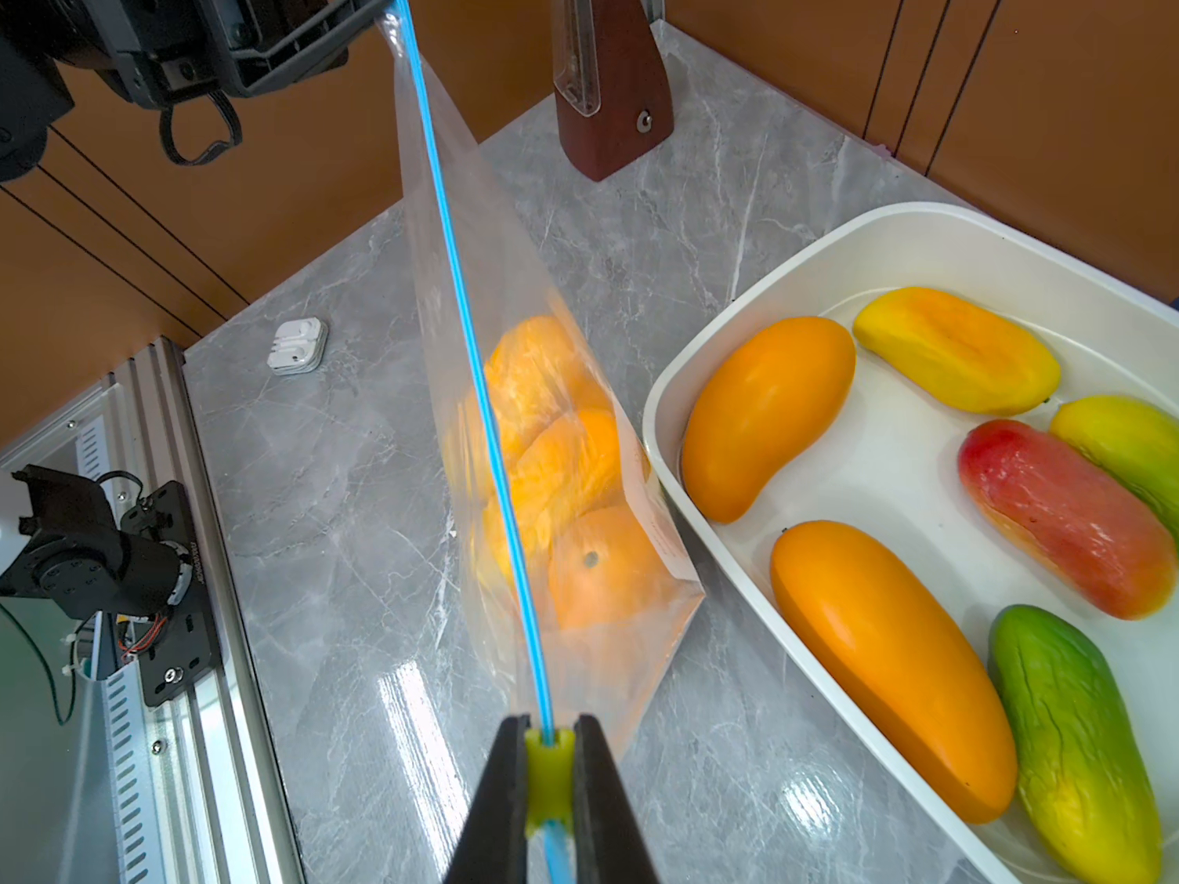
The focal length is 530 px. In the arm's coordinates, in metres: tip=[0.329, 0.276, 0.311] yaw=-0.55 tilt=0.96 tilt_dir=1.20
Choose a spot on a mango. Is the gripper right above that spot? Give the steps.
Mango: pixel (1081, 782)
Spot straight below the gripper: (554, 744)
Offset right in the picture ≈ 0.204 m
Offset up in the picture ≈ -0.015 m
Picture right, in the arm's axes = (cos(yaw), sin(yaw)) = (cos(-0.55), sin(-0.55)) = (0.853, -0.523)
Picture up, in the arm's axes = (-sin(yaw), cos(yaw)) = (0.523, 0.853)
Move = offset right × picture right + offset up × picture up = 0.204 × (0.853, -0.523) + (-0.015) × (0.523, 0.853) = (0.166, -0.119) m
Goal = tip + move = (0.329, 0.276) + (0.166, -0.119) = (0.495, 0.157) m
Distance to move = √(0.166² + (-0.119)²) = 0.204 m
Lined up (within 0.02 m)? 0.204 ≥ 0.02, so no
